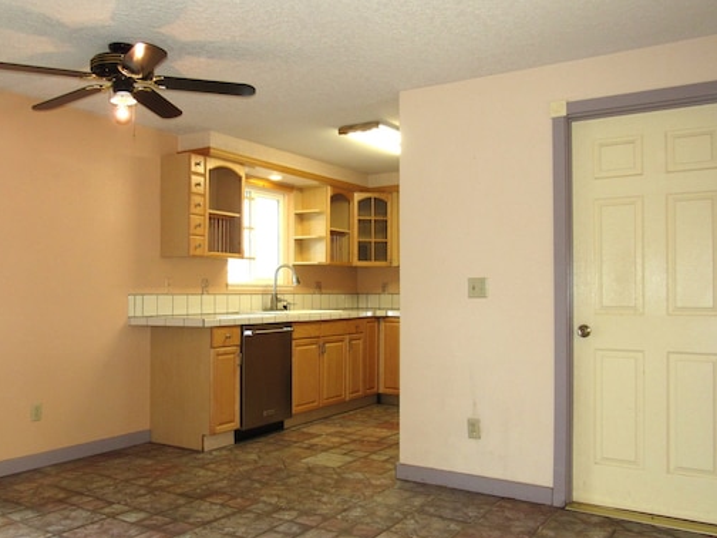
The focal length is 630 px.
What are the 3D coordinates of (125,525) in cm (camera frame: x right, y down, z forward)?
(-114, 126, 301)

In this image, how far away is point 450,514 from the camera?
3274 millimetres

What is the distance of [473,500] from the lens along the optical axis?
3521 millimetres

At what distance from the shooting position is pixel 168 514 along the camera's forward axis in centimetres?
318

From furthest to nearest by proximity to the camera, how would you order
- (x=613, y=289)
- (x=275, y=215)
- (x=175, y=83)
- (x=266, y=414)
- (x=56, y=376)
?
(x=275, y=215) > (x=266, y=414) > (x=56, y=376) > (x=613, y=289) > (x=175, y=83)

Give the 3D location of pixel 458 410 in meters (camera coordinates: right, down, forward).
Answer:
(0.60, 0.85, 3.79)

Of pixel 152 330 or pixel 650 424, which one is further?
pixel 152 330

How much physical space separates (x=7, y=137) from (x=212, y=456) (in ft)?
8.27

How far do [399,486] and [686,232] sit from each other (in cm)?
212

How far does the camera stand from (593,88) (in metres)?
3.49

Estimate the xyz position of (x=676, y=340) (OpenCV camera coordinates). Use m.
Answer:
(1.63, 0.37, 3.29)

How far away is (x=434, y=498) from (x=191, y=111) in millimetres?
3064

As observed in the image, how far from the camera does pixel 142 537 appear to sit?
2866mm

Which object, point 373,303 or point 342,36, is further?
point 373,303

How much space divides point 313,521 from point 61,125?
10.3ft

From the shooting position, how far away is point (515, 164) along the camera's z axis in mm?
3676

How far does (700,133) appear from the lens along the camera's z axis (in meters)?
3.28

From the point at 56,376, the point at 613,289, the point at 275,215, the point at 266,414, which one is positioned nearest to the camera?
the point at 613,289

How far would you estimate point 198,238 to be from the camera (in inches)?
194

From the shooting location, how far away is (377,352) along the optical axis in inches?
254

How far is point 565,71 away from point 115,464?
371 cm

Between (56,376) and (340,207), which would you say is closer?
(56,376)

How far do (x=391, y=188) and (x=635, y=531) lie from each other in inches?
181
